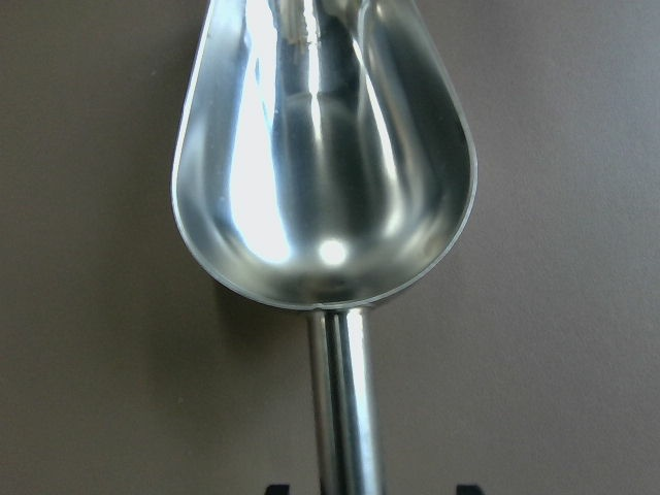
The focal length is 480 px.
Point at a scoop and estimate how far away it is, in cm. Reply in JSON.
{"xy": [324, 177], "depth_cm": 17.7}
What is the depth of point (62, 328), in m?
0.190
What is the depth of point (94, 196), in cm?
19.8
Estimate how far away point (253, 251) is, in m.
0.162
